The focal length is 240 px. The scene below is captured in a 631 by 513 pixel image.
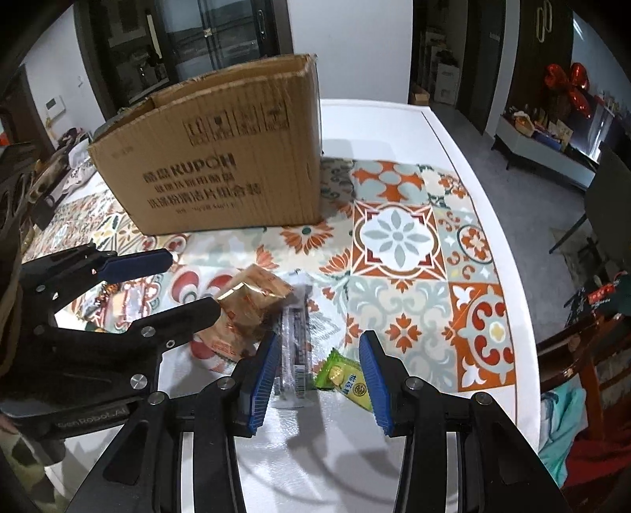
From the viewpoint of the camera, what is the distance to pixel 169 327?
97 millimetres

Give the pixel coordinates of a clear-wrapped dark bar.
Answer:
[296, 347]

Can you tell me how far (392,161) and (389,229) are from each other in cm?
13.7

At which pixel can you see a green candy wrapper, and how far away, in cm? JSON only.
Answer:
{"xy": [345, 378], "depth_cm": 15.0}

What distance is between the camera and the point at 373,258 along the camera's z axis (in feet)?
0.73

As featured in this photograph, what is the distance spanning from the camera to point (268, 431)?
0.14 metres

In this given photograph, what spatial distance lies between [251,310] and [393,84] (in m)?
1.37

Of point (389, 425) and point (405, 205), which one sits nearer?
point (389, 425)

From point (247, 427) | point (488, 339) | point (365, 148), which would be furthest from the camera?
point (365, 148)

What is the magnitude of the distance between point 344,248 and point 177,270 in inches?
7.08

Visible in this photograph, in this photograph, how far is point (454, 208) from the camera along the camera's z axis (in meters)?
0.26

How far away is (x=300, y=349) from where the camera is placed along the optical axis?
16.4 cm

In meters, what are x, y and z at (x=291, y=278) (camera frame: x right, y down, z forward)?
(-0.021, 0.019, 0.215)

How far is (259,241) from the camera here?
24.7 centimetres

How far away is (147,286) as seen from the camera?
227 mm

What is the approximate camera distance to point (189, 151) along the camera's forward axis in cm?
17.2

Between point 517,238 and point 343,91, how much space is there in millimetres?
1326

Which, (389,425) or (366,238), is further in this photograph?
(366,238)

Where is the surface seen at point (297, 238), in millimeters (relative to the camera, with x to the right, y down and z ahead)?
(-18, -19, 246)
